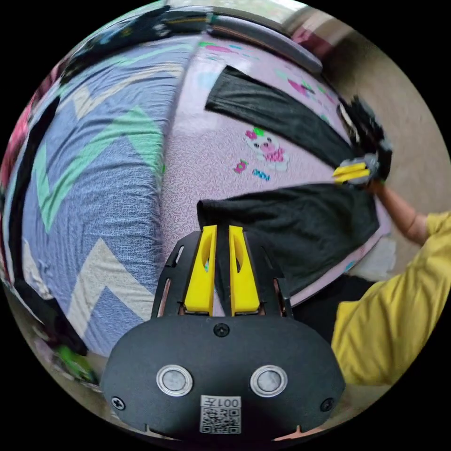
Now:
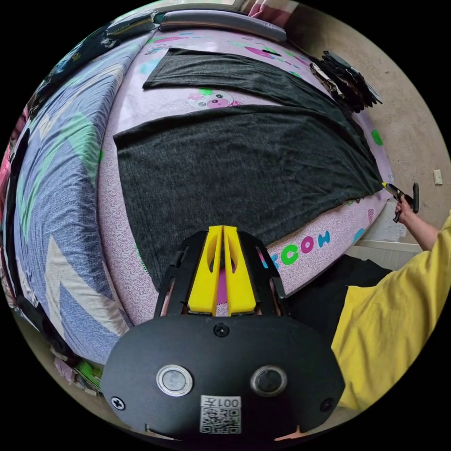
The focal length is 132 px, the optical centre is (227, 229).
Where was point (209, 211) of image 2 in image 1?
hidden
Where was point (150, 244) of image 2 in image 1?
hidden
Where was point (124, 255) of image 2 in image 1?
hidden
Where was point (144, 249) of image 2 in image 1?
hidden
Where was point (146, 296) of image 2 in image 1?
hidden
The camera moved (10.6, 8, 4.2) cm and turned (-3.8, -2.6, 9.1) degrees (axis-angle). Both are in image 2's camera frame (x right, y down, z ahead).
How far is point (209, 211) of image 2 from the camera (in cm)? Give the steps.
In image 1: hidden, so can't triangulate
Estimated depth ≈ 20.5 cm
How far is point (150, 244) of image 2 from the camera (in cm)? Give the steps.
In image 1: hidden, so can't triangulate
Estimated depth ≈ 18.4 cm
